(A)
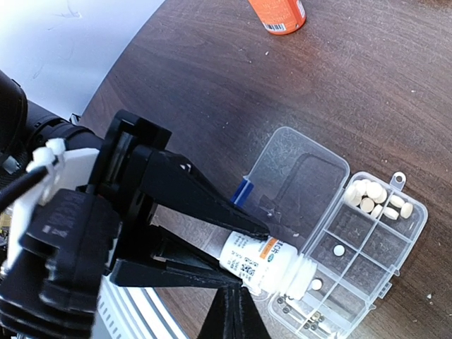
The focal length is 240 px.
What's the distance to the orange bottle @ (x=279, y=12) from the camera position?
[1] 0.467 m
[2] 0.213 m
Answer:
2
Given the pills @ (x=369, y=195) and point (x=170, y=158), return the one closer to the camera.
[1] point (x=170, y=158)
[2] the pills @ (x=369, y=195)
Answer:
1
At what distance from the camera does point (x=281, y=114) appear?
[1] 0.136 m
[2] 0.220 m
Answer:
2
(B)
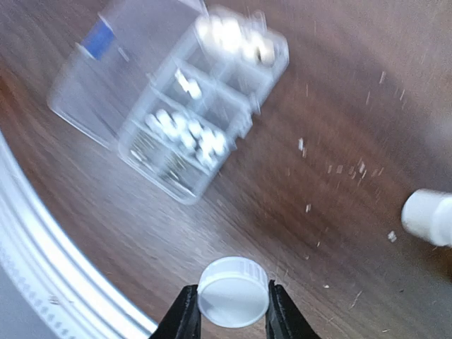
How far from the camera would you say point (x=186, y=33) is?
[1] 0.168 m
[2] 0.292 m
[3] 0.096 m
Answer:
1
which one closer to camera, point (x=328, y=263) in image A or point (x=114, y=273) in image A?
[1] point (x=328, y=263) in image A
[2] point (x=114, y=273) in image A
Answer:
2
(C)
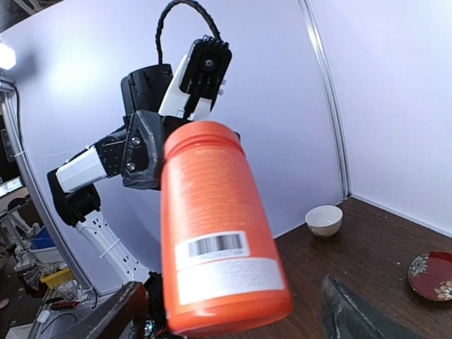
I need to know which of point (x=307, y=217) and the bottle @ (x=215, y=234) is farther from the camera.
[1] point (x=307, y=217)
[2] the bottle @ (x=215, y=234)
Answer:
1
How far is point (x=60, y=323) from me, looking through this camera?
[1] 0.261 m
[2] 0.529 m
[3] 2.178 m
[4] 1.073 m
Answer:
2
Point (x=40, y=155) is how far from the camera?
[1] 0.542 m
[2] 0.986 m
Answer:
1
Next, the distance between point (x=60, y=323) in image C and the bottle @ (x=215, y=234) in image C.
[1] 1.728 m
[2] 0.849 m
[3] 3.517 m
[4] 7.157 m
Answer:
2
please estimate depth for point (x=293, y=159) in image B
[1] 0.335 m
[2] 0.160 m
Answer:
2
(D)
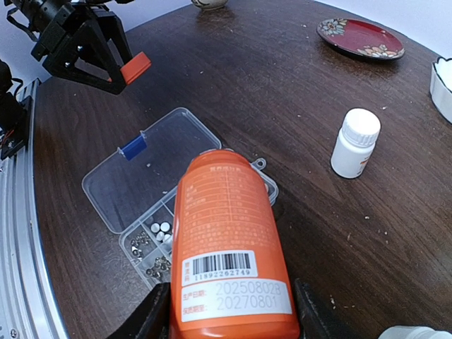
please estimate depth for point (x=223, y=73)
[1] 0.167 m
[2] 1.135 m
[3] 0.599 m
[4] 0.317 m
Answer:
4
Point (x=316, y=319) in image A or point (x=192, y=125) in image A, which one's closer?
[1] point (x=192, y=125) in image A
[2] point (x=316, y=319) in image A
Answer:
2
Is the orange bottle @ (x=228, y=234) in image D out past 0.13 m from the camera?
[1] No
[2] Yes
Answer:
1
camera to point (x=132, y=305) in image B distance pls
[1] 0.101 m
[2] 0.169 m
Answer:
2
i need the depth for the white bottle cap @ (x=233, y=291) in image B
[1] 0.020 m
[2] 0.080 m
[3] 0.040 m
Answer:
2
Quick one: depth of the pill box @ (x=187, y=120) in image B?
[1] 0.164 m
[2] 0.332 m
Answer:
1
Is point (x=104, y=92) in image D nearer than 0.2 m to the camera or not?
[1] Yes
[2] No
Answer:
2
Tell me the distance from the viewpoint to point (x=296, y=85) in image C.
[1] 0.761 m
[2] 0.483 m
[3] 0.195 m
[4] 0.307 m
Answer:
1
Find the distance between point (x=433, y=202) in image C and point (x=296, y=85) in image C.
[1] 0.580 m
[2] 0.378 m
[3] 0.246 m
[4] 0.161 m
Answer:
1
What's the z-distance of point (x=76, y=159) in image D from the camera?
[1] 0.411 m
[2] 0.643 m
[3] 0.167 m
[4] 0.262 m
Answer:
4
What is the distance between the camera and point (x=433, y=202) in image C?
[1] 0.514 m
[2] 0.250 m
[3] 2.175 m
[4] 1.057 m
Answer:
1
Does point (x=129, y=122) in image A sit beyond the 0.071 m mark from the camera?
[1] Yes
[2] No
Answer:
1
